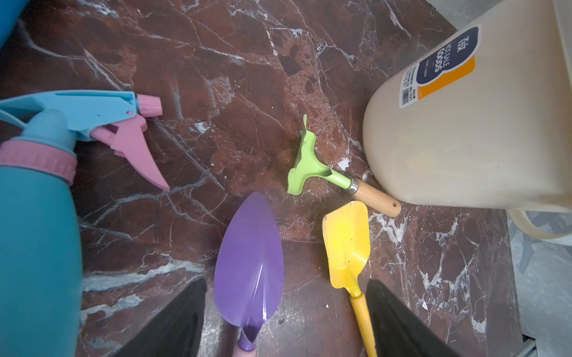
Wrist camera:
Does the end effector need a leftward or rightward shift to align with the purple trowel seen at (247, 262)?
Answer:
left
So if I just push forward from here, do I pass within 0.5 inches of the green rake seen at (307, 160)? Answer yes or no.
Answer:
No.
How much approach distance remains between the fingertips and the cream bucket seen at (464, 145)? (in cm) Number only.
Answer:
10.1
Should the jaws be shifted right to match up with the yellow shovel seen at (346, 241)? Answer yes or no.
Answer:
Yes.
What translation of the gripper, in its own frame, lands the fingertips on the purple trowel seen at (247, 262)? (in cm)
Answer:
left: 3.0 / down: 4.3 / forward: 5.4
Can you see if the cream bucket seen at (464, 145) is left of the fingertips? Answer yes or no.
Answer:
No.
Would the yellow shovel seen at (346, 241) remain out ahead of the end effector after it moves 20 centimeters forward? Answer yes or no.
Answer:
No.
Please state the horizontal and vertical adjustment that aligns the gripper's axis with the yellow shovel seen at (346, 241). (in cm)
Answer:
right: 7.3 / down: 8.2
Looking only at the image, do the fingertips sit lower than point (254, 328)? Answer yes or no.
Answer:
No.
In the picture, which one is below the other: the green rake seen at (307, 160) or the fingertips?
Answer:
The fingertips.
